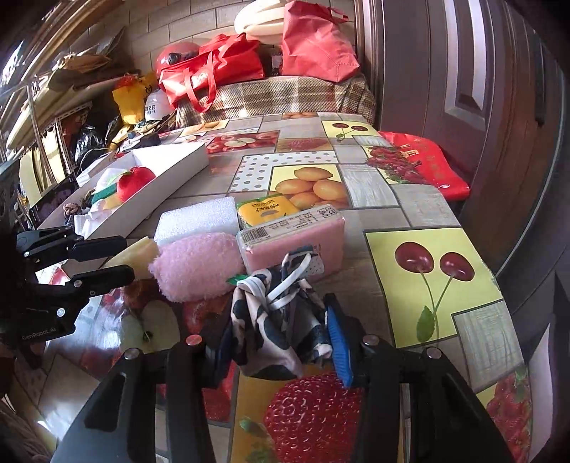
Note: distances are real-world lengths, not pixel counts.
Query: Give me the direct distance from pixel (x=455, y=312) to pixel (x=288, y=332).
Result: 136 mm
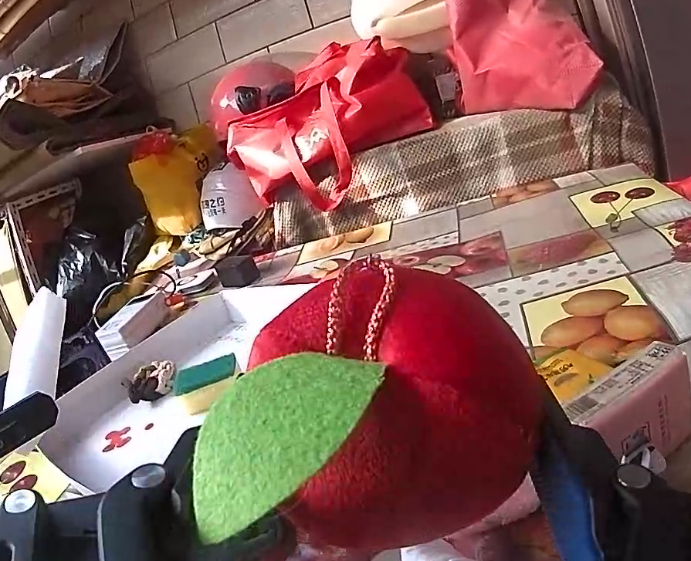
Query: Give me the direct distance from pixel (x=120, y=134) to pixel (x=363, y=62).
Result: 684 mm
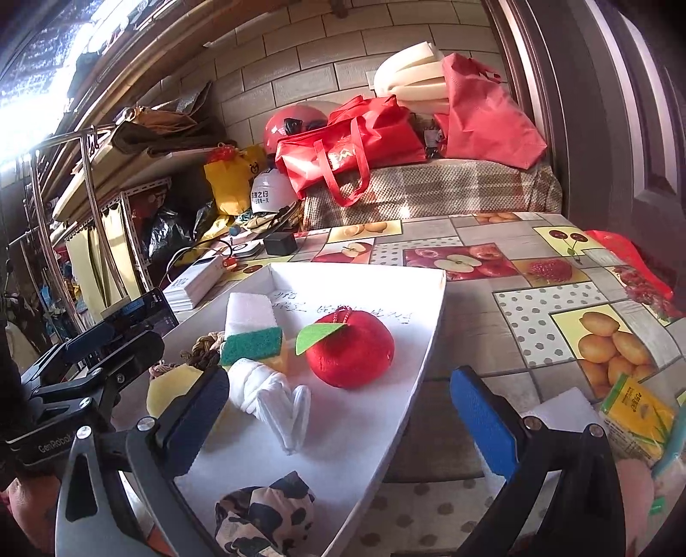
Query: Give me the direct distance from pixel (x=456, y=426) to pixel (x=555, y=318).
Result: 168 mm
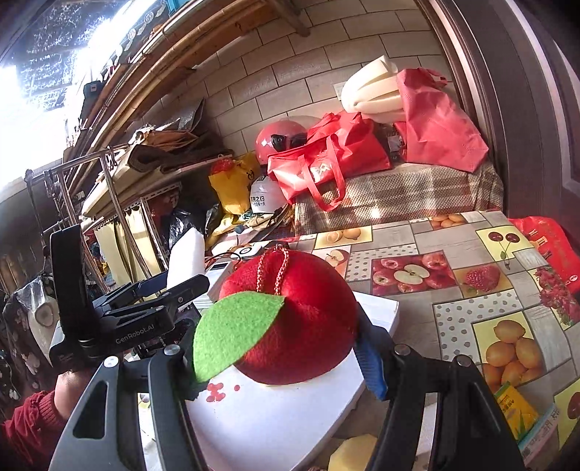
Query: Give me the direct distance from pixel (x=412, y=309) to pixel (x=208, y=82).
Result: 1396 mm
